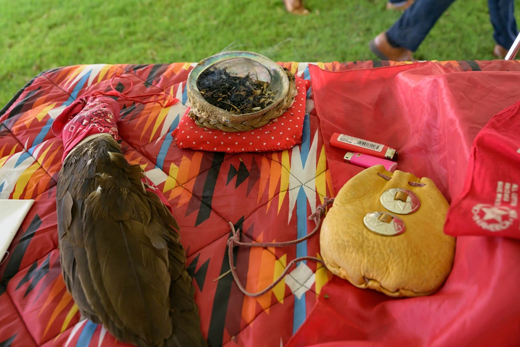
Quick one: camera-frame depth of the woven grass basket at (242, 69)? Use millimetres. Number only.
831
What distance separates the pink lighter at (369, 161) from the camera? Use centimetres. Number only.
69.6
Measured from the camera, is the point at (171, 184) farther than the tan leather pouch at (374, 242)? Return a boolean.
true
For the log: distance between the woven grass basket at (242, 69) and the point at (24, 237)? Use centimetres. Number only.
41.2
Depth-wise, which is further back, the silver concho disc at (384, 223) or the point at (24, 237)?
point at (24, 237)
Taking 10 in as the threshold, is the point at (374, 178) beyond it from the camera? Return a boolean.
true
